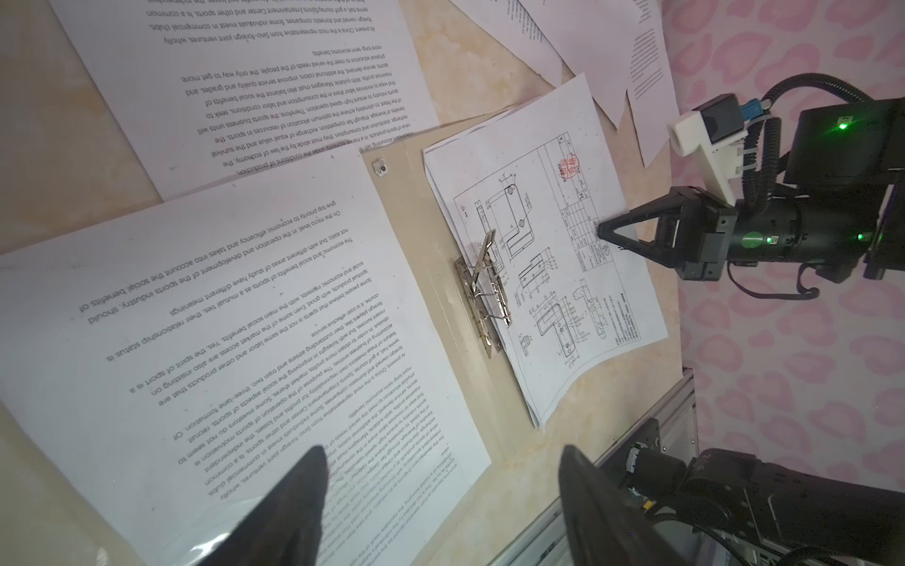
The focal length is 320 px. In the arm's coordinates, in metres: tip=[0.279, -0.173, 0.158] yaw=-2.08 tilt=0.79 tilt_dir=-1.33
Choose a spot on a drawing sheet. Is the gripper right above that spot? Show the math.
Drawing sheet: at (523, 178)
Where the gripper would land: (306, 371)
Gap right in the image ≈ 0.221 m
Gap up in the image ≈ 0.168 m
Image right, in the arm's axes = (cos(yaw), sin(yaw)) = (cos(-2.08), sin(-2.08)) = (-0.487, -0.873)
Image up, in the arm's axes = (-sin(yaw), cos(yaw)) = (0.873, -0.487)
Move = gap right × image right + gap up × image up = 0.221 × (-0.487, -0.873) + 0.168 × (0.873, -0.487) = (0.039, -0.275) m
New position = tip + move = (0.279, -0.173) + (0.039, -0.275) = (0.318, -0.448) m
Distance to move = √(0.039² + (-0.275)²) = 0.278 m
Lined up (within 0.02 m)? 0.278 ≥ 0.02, so no
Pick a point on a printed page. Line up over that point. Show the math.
Printed page: at (520, 36)
Where the gripper would land: (306, 371)
Gap right in the image ≈ 0.217 m
Gap up in the image ≈ 0.316 m
Image right, in the arm's axes = (cos(yaw), sin(yaw)) = (cos(-2.08), sin(-2.08)) = (-0.487, -0.873)
Image up, in the arm's axes = (-sin(yaw), cos(yaw)) = (0.873, -0.487)
Move = gap right × image right + gap up × image up = 0.217 × (-0.487, -0.873) + 0.316 × (0.873, -0.487) = (0.170, -0.343) m
New position = tip + move = (0.279, -0.173) + (0.170, -0.343) = (0.449, -0.516) m
Distance to move = √(0.170² + (-0.343)²) = 0.383 m
Lined up already (within 0.02 m)? 0.383 ≥ 0.02, so no
